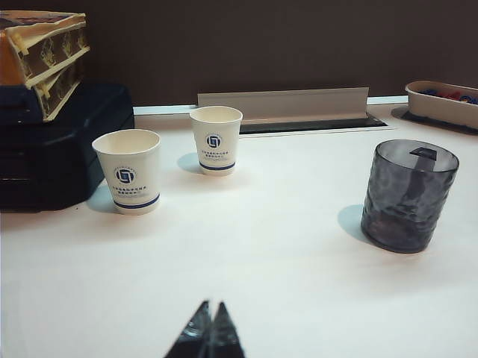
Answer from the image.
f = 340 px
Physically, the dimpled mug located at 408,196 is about 124 mm in length.
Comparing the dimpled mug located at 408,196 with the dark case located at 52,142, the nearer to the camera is the dimpled mug.
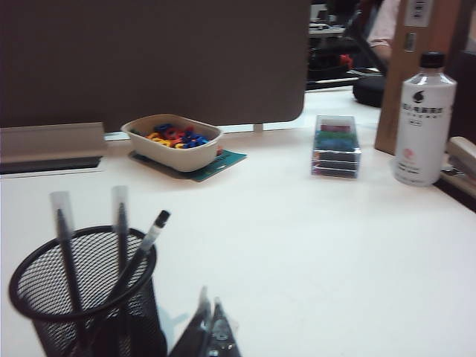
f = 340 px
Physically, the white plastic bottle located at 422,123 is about 190 mm in length.
